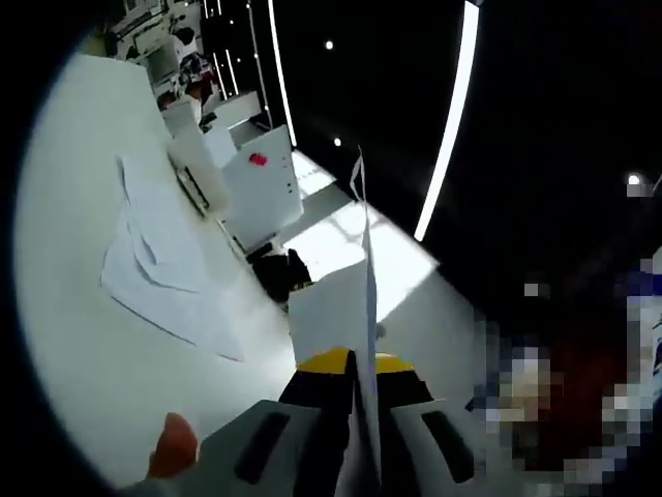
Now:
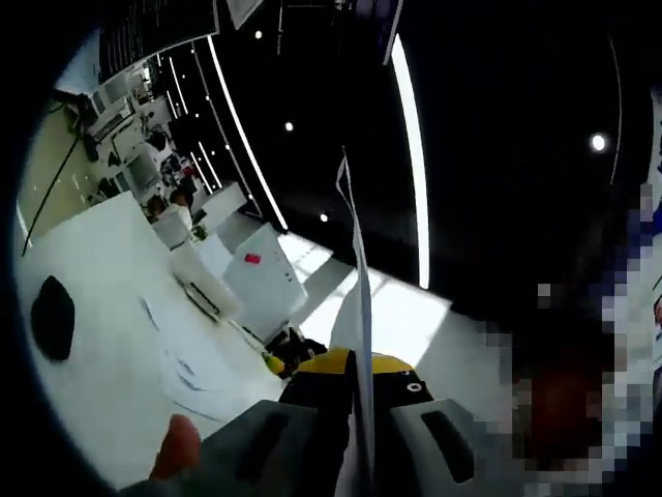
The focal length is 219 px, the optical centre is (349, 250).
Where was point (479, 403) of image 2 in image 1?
[437, 373]
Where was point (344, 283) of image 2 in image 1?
[340, 212]
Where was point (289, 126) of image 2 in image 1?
[329, 45]
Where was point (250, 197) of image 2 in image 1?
[266, 108]
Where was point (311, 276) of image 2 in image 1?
[309, 197]
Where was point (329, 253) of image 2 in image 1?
[332, 179]
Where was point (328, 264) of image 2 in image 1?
[328, 189]
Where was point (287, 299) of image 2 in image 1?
[281, 211]
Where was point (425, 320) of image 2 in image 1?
[409, 272]
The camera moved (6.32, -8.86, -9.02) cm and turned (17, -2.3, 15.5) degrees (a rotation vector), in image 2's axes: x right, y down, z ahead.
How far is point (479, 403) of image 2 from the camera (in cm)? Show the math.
Same point in image 1: (437, 373)
Lens distortion: too large to triangulate
Depth: about 173.9 cm
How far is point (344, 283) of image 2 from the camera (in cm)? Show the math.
Same point in image 1: (340, 212)
Lens distortion: small
Without the rotation = (340, 212) rotated by (-17, 2.3, -15.5) degrees = (348, 279)
Parallax in x = 348 - 344 = 4 px, too small to triangulate
Depth: about 383.1 cm
